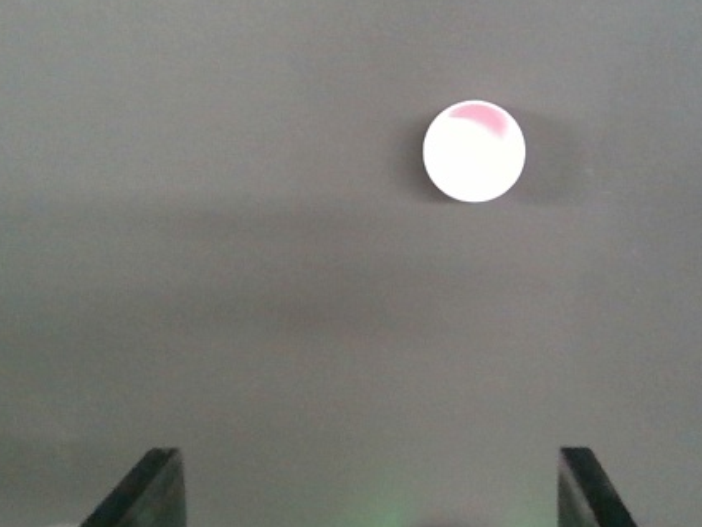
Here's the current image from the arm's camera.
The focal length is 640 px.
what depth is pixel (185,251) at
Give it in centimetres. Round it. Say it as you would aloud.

Sixty-four centimetres

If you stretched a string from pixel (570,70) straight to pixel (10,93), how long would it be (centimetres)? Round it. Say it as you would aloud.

Fifty-one centimetres

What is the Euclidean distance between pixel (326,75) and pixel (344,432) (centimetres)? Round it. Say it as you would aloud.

Thirty-six centimetres

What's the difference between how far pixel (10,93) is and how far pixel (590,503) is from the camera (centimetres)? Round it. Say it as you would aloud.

Forty-nine centimetres

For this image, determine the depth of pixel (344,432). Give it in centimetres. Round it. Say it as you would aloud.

Sixty-eight centimetres

